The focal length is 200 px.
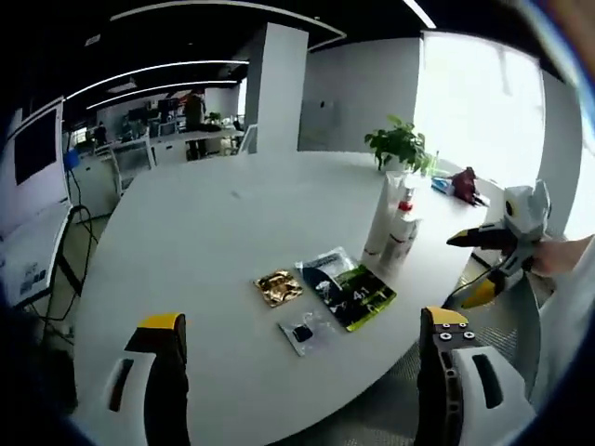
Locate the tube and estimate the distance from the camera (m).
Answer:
(380, 223), 0.320 m

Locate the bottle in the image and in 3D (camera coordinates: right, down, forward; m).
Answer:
(402, 234), at (0.170, 0.020, 0.303)

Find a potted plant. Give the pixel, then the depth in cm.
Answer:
(400,149), 90.7 cm

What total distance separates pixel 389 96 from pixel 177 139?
9.443ft

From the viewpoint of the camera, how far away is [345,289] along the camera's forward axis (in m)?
0.312

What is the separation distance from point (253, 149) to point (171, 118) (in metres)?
2.457

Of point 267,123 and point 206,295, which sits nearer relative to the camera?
point 206,295

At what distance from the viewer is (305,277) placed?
1.080 ft

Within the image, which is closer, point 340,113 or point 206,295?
point 206,295

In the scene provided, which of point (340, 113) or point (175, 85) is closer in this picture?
point (340, 113)

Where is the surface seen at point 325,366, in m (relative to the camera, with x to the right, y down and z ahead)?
(0.030, 0.179, 0.197)

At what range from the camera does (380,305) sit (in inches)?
11.25

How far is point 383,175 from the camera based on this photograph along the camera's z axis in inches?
41.16

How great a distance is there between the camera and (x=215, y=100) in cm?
442.7

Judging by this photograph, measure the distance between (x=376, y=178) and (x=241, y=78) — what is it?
5874 mm

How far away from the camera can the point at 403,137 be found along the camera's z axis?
2.912ft

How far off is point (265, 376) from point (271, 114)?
10.005 feet

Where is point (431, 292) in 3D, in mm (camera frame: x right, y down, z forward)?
(257, 137, 310)

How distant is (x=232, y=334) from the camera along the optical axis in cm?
22.2

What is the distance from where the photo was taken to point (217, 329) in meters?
0.224
